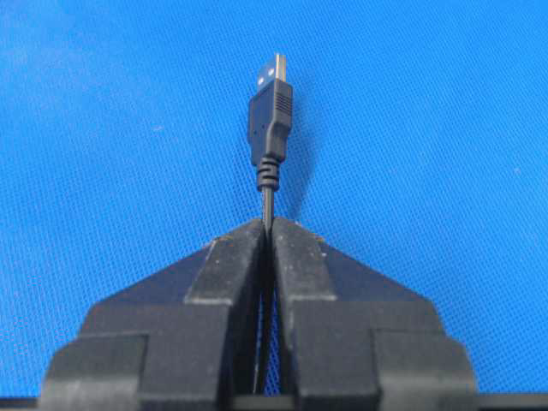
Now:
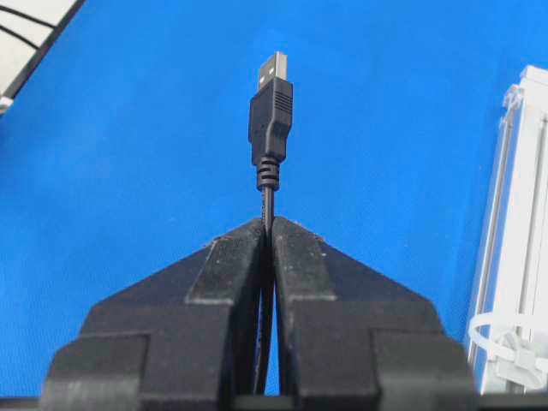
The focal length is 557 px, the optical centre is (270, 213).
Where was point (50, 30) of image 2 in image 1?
out of view
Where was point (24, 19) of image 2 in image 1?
out of view
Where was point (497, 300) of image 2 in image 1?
out of view
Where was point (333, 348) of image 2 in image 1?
on the gripper
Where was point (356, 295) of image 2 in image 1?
on the gripper
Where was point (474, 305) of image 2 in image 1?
out of view
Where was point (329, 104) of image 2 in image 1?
out of view
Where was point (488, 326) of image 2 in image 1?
out of view
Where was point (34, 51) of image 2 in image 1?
out of view
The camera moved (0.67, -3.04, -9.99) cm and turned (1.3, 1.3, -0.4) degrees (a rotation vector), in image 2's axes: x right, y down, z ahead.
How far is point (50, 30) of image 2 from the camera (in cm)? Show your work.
Same point in image 1: out of view, so can't triangulate
Depth by eye ≈ 33.9 cm
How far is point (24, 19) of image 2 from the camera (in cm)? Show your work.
Same point in image 1: out of view, so can't triangulate
Depth by eye ≈ 34.1 cm
